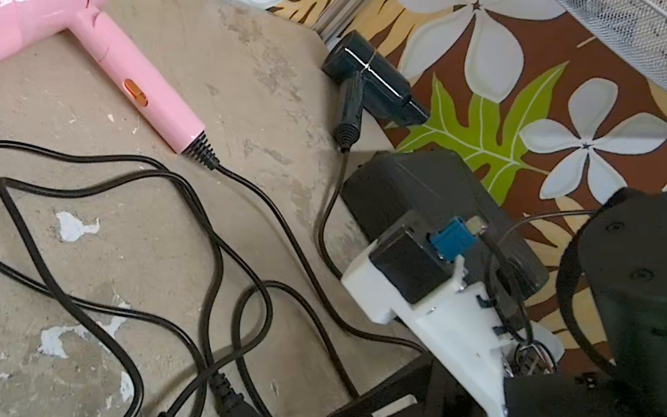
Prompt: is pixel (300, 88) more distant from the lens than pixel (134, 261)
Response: Yes.

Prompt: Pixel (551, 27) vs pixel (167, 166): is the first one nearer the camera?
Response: No.

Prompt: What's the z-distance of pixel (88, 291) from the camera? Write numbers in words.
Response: Two hundred seventy-seven millimetres.

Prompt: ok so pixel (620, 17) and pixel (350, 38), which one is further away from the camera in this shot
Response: Pixel (350, 38).

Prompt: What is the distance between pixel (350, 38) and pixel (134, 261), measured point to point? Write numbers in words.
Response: Five hundred twelve millimetres.

